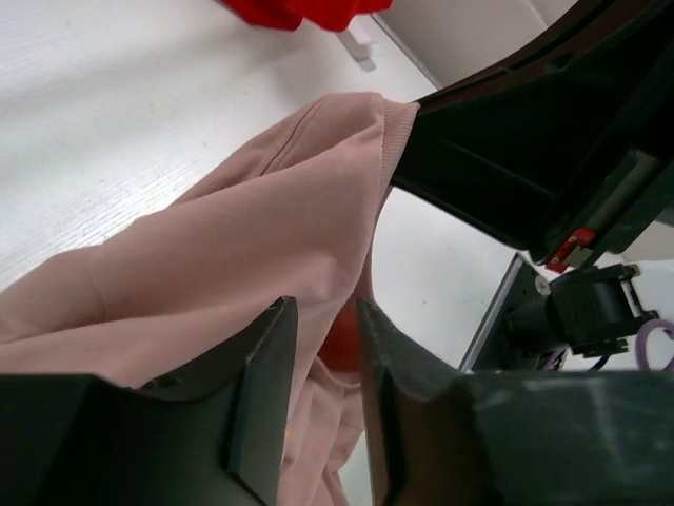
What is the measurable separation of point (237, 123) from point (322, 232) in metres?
0.310

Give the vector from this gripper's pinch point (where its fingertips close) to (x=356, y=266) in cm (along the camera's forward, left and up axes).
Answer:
(1.3, -1.2, 1.3)

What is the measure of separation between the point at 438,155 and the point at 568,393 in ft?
0.438

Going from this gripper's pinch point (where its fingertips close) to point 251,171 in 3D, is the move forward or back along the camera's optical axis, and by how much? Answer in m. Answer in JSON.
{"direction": "forward", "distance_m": 0.025}

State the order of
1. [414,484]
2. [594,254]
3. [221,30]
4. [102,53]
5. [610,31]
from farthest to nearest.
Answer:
[221,30], [102,53], [594,254], [610,31], [414,484]

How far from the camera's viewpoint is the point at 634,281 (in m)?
0.375

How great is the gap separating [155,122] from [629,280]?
18.21 inches

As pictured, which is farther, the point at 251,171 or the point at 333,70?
the point at 333,70

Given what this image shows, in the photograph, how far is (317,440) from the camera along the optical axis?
0.301 m

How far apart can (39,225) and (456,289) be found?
40.9cm

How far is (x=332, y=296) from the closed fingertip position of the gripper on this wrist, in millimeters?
16

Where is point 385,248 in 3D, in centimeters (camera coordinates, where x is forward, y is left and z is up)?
(45.6, -5.1, 1.2)

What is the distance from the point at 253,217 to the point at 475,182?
8.7cm

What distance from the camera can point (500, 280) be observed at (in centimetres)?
52.8

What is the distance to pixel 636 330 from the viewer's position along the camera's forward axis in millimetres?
360

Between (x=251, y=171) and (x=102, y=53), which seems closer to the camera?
(x=251, y=171)

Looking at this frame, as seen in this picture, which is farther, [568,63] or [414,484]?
[568,63]

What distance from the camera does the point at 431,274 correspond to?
474 mm

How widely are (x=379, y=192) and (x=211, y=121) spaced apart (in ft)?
1.040

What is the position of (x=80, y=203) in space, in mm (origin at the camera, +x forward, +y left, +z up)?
(324, 206, 44)

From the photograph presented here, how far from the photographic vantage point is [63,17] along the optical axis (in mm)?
375

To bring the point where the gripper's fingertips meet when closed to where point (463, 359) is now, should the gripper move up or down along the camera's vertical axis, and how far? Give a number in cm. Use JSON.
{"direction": "down", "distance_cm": 9.4}

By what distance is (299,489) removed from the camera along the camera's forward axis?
277mm

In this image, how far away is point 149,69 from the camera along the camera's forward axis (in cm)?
39.8

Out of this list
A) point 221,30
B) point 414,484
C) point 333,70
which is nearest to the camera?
point 414,484

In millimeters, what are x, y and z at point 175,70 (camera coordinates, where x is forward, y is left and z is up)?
(411, 166, 190)

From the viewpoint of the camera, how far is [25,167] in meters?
0.315
